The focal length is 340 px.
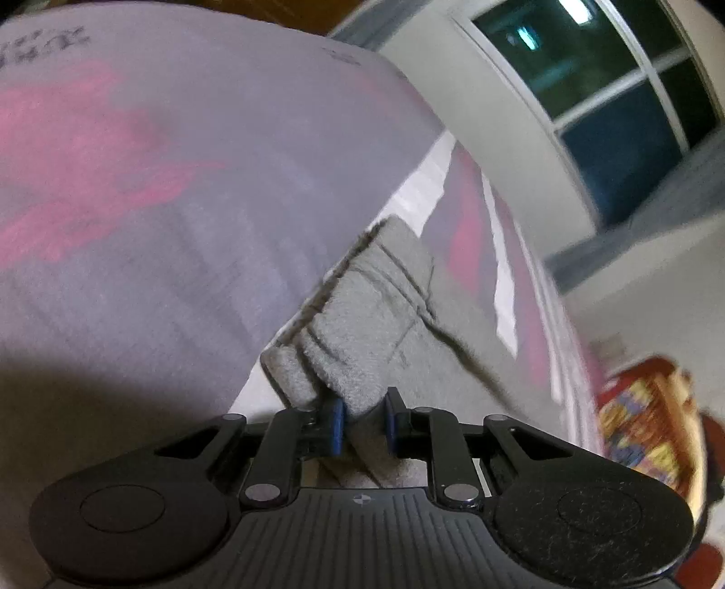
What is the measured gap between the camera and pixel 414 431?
97 millimetres

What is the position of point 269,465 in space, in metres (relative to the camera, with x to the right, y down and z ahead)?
(-0.022, 0.036, 0.074)

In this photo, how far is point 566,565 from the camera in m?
0.037

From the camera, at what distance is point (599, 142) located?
137.8cm

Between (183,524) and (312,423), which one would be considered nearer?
(183,524)

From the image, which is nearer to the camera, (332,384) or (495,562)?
(495,562)

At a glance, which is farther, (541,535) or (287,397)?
(287,397)

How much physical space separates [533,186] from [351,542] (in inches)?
77.35

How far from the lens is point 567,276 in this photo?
1.773 metres

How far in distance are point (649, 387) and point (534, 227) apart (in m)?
1.180

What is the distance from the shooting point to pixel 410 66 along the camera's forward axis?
1317 mm

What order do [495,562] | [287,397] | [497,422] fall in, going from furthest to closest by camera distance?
[287,397] → [497,422] → [495,562]

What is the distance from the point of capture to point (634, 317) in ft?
5.182

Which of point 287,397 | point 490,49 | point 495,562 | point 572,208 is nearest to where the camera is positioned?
point 495,562

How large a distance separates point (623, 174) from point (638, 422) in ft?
4.928

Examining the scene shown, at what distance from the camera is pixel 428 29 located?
1175 millimetres

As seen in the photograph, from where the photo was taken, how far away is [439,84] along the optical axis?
135.7cm

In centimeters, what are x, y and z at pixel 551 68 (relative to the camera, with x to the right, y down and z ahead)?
(99.5, -129.9, 121.0)

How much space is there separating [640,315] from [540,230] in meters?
0.846

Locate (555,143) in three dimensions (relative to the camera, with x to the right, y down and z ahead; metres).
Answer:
(1.046, -0.925, 1.440)

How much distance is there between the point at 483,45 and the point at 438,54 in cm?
24.9

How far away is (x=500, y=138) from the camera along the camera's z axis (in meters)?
1.481

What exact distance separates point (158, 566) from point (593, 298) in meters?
2.470
